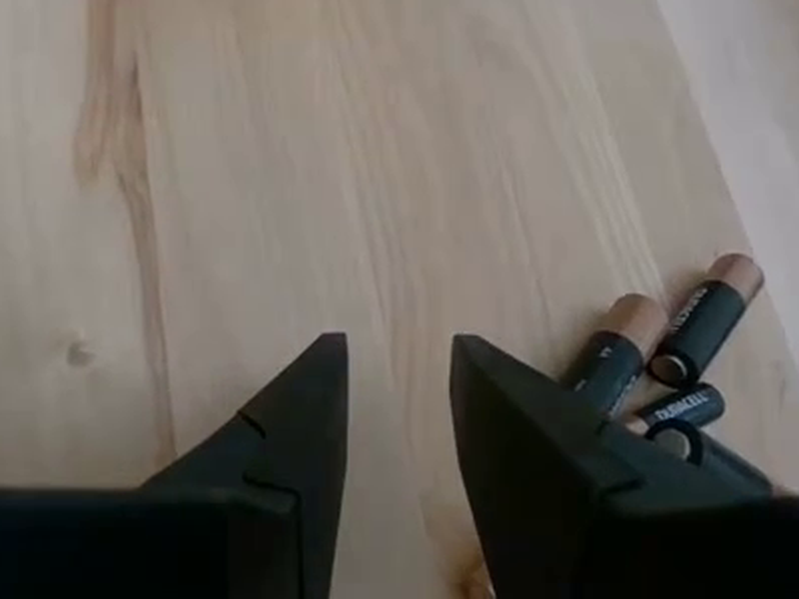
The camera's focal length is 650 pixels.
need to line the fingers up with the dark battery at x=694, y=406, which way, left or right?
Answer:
right
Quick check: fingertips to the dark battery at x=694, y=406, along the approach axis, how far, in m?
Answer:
0.037 m
